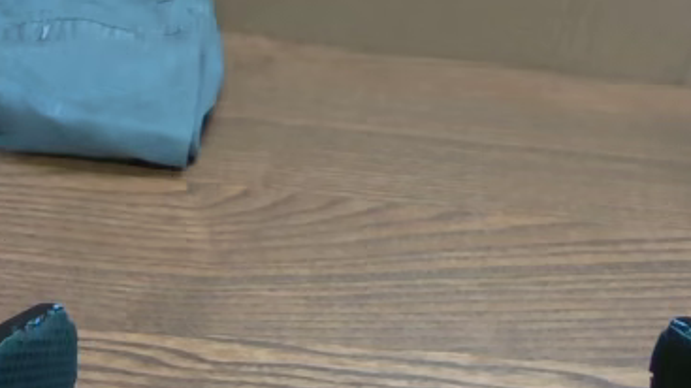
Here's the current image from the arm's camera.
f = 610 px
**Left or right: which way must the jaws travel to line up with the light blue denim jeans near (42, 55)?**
left

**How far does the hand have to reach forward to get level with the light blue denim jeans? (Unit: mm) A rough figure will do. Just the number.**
331

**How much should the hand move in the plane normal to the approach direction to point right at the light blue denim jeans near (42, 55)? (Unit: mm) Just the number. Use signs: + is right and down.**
-229, 72

